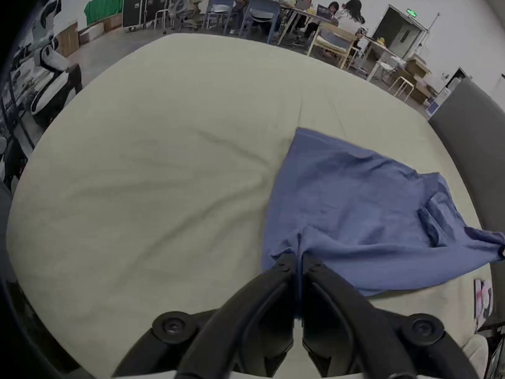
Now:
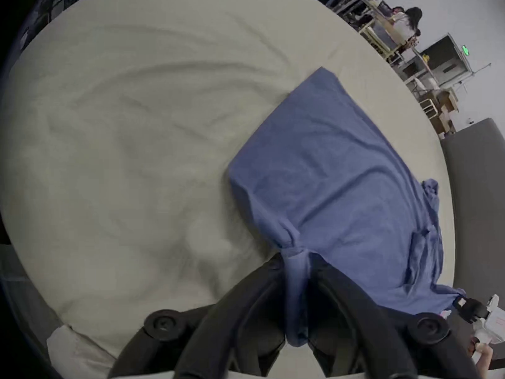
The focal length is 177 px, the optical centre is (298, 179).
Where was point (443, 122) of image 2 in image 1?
[421, 89]
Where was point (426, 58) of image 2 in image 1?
[381, 41]
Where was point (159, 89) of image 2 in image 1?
[176, 252]
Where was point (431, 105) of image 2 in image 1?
[405, 82]
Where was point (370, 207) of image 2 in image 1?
[378, 265]
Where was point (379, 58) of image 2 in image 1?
[340, 74]
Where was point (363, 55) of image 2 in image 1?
[325, 85]
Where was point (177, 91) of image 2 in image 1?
[190, 247]
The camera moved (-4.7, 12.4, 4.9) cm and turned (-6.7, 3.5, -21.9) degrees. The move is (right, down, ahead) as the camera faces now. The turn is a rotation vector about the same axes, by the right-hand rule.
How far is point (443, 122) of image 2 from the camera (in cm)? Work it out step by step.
In image 1: (421, 89)
Lens distortion: too large to triangulate
Depth by eye ≈ 379.8 cm
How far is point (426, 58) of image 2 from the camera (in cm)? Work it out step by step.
In image 1: (381, 41)
Lens distortion: too large to triangulate
Depth by eye ≈ 199.1 cm
